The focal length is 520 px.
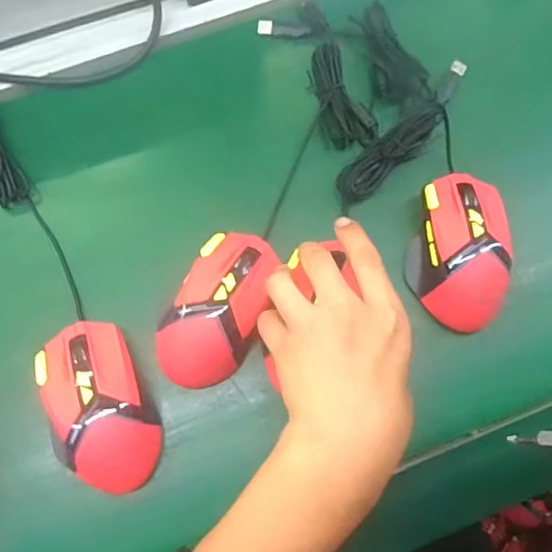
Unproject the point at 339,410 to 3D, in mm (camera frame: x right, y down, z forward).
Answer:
(35, 74, 285)

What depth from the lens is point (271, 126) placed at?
0.51 metres

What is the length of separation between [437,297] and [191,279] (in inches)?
7.25

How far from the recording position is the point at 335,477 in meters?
0.28

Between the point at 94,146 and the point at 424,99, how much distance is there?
0.984ft

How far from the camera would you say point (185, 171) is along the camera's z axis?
0.52 meters

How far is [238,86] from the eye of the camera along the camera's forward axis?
1.626 feet

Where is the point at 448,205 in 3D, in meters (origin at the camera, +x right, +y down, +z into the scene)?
(0.130, -0.053, 0.394)

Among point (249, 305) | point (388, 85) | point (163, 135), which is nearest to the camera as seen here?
point (249, 305)

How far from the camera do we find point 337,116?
17.34 inches

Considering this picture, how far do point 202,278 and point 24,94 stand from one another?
0.792 feet

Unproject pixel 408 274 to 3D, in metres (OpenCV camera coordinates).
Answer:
(0.104, -0.001, 0.406)

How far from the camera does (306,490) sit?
0.28m

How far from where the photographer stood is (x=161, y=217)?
52.6 centimetres

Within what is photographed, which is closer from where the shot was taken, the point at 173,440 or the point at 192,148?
the point at 173,440

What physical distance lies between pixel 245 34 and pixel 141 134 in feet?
0.44

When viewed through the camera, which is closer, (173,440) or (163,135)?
(173,440)

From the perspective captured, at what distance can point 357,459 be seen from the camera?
0.28m

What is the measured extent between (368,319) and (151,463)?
19.5 centimetres

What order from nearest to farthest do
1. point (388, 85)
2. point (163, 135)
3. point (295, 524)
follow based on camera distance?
point (295, 524)
point (388, 85)
point (163, 135)

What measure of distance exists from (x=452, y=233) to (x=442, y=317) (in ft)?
0.21

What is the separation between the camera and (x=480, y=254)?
0.38 metres
